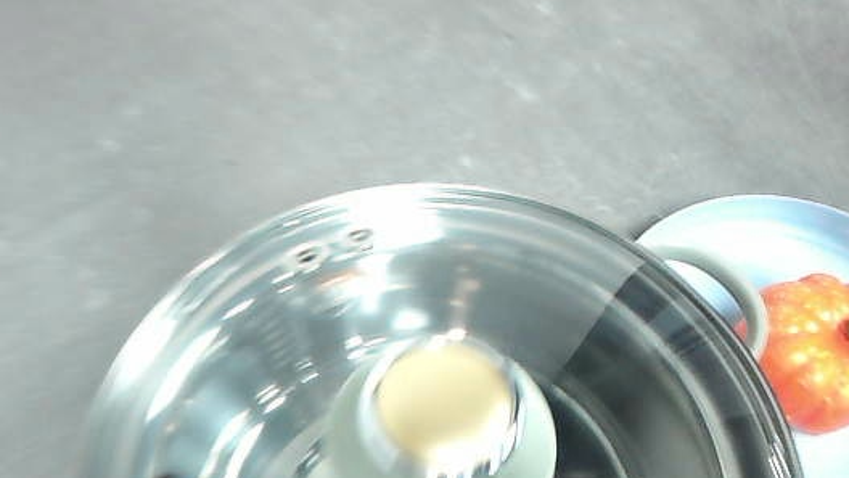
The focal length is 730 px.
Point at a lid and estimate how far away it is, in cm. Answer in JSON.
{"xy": [369, 393], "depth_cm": 20.6}
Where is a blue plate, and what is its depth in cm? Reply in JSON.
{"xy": [775, 237], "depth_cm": 45.6}
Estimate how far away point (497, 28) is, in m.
0.559
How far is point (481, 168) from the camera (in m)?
0.495
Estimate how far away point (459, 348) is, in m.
0.209
